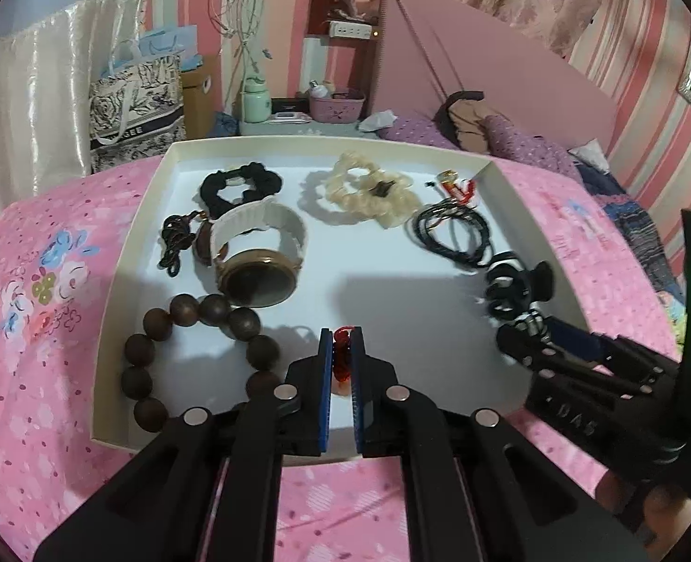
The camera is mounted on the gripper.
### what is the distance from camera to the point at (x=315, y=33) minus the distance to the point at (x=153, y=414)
~59.6 cm

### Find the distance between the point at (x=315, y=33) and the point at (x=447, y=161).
~85.9 cm

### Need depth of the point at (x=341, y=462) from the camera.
~12.9 cm

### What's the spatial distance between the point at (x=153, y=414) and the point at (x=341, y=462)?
~9.9 cm

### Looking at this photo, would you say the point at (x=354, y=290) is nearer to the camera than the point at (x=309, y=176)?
Yes

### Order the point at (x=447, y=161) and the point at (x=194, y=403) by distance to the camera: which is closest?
The point at (x=194, y=403)

